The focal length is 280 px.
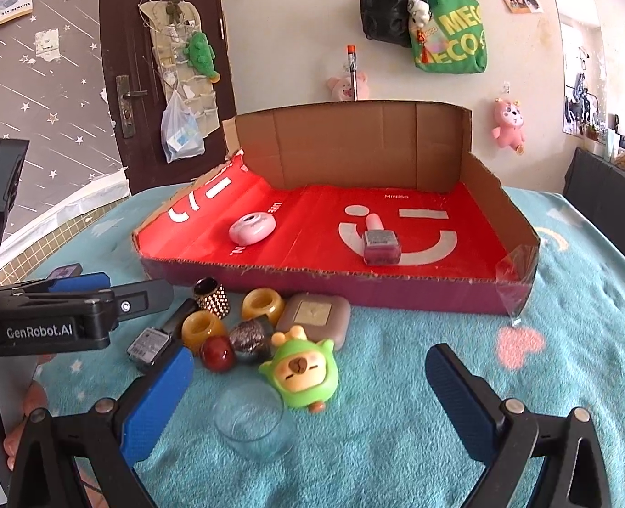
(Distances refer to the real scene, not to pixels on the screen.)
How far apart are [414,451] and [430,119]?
0.39 m

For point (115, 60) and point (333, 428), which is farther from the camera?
point (115, 60)

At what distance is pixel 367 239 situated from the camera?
26.1cm

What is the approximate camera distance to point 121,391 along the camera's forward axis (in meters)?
0.16

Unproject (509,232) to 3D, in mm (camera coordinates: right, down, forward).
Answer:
(171, -21, 201)

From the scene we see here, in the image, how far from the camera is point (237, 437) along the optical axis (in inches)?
5.28

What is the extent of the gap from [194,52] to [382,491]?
4.703 feet

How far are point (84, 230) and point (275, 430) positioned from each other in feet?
1.98

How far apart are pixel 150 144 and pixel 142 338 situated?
1.07 meters

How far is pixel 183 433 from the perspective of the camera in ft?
0.44

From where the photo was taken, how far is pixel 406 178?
0.40 meters

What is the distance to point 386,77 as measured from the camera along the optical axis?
109.3 cm

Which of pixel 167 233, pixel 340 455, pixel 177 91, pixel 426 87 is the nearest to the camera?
pixel 340 455

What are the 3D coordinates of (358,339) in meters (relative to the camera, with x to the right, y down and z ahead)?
(0.033, 0.061, 0.193)

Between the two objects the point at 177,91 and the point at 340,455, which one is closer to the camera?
the point at 340,455

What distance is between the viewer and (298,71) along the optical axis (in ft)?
3.97

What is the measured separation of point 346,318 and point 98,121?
0.99 metres

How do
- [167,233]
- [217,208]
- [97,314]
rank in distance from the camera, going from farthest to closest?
[217,208] → [167,233] → [97,314]

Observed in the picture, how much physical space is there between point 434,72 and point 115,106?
132.5cm

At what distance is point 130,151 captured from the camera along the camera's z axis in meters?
0.87

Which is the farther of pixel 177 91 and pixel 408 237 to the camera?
pixel 177 91

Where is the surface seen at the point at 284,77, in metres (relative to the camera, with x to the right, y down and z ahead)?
(-0.143, -0.918, 1.249)

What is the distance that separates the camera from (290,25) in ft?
3.50
